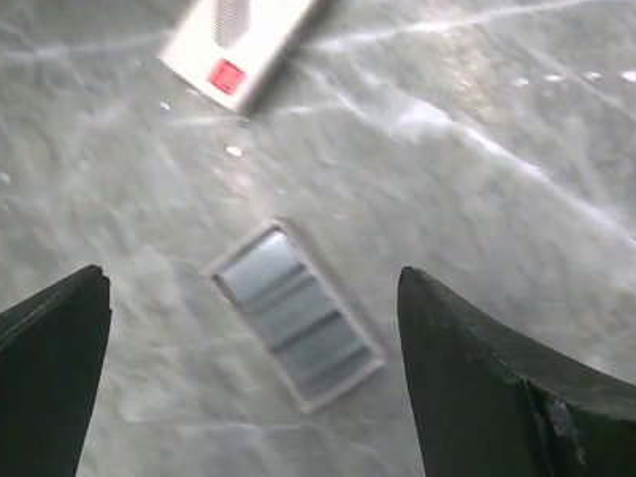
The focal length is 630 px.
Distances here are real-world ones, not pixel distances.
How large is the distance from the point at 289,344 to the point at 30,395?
0.361 ft

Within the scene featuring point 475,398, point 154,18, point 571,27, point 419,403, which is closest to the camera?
point 475,398

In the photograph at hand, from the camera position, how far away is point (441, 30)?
0.19m

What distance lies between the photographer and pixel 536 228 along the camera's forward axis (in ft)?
0.62

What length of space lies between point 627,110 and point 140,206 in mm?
154

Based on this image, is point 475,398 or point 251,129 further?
point 251,129

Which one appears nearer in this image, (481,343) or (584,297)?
(481,343)

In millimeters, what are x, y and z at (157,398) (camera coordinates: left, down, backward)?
(56, 56, -216)

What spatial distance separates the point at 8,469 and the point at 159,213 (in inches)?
4.87

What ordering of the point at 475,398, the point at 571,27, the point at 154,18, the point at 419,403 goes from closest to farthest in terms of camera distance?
the point at 475,398
the point at 419,403
the point at 571,27
the point at 154,18

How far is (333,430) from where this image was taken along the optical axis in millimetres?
206

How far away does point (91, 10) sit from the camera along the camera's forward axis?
0.21 metres

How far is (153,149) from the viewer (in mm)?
209

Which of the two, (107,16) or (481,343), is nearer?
(481,343)

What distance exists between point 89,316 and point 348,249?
0.09 metres

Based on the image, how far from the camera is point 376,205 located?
197 millimetres

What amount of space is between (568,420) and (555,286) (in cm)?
13.0

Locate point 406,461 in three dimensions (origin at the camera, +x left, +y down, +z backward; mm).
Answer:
(-28, 70, -202)

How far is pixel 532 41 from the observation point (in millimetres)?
185

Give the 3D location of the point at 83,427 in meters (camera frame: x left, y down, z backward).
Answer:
(0.050, 0.040, -0.131)

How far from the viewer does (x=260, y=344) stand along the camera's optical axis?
0.21 meters

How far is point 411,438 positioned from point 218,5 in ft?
0.48

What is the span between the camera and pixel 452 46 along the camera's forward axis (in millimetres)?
189
